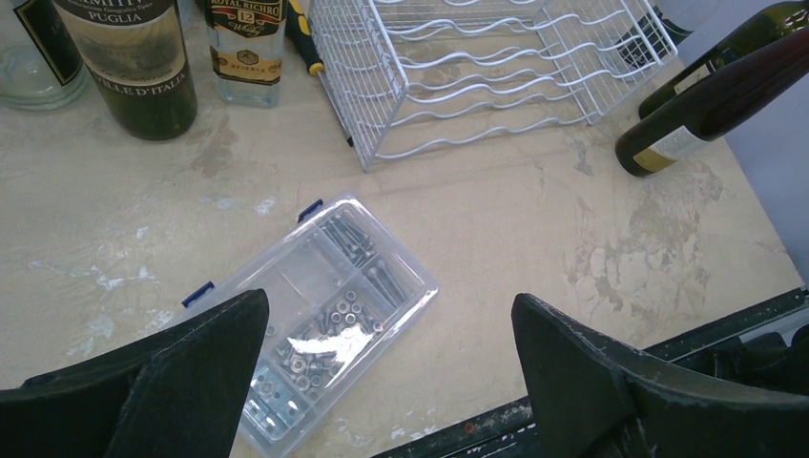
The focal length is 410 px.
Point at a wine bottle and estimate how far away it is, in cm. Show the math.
Location: (703, 114)
Edges: (705, 80), (734, 127)
Size in pixels = √((734 − 705)² + (127 − 80)²) = 55 px
Real size ≈ 6.7 cm
Depth = focal length × real size / size in pixels = 410 × 6.7 / 55 = 49.9 cm
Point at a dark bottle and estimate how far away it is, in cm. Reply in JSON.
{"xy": [125, 31], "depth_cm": 27.1}
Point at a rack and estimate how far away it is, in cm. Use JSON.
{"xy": [445, 61], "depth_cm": 55.6}
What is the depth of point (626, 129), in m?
0.637
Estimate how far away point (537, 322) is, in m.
0.120
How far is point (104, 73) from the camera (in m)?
0.304
